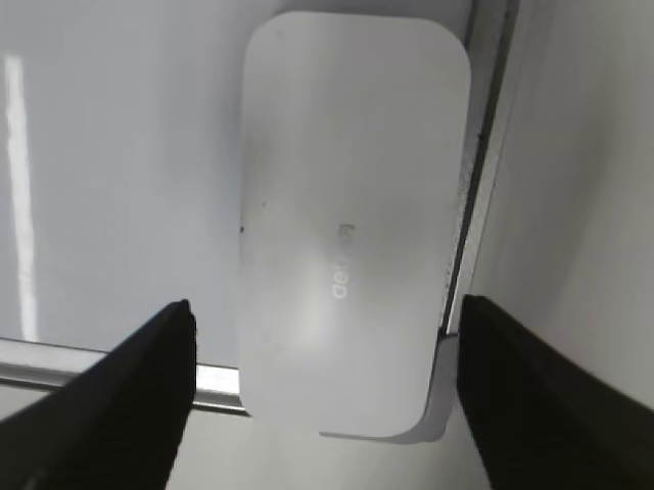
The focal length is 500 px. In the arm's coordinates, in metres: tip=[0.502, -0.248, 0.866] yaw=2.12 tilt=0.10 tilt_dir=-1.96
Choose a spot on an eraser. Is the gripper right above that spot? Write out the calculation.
Eraser: at (353, 214)
Where the gripper would land: (329, 263)
Offset right in the image ≈ 0.007 m
Offset up in the image ≈ 0.016 m
Image right, in the arm's axes = (cos(yaw), sin(yaw)) = (cos(2.12), sin(2.12)) = (-0.522, 0.853)
Image up, in the arm's axes = (-sin(yaw), cos(yaw)) = (-0.853, -0.522)
Move = offset right × image right + offset up × image up = 0.007 × (-0.522, 0.853) + 0.016 × (-0.853, -0.522) = (-0.017, -0.002) m
Goal = tip + move = (0.502, -0.248) + (-0.017, -0.002) = (0.485, -0.250) m
Length of the move = √((-0.017)² + (-0.002)²) = 0.017 m
Lined up (within 0.02 m)? 0.017 < 0.02, so yes
